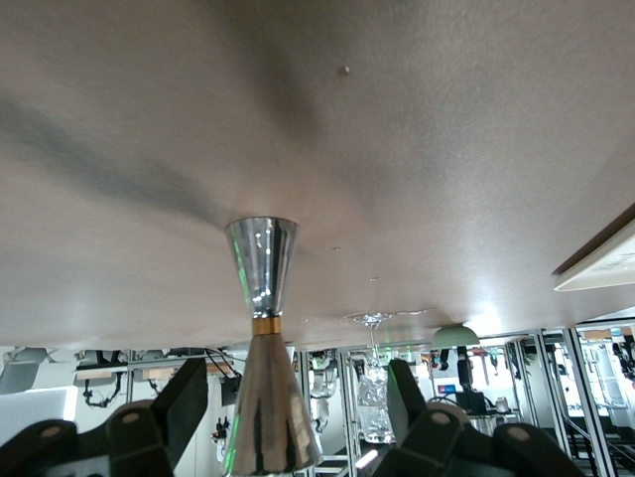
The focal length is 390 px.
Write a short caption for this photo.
An upside-down view of a shiny metal jigger and a clear stemmed glass on a pale table, seen between dark gripper fingers.
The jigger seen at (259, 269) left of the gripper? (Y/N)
Y.
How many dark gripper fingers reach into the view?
Two dark gripper fingers reach into the view.
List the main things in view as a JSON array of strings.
["metal jigger", "clear stemmed glass", "light green bowl", "white tray-like object", "pale tabletop", "gripper fingers", "metal frames"]
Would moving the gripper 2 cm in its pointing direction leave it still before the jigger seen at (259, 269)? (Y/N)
Y.
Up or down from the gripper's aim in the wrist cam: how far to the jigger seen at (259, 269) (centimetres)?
Up 4.5 cm.
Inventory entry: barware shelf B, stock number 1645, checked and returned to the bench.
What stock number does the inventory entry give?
The stock number is 1645.
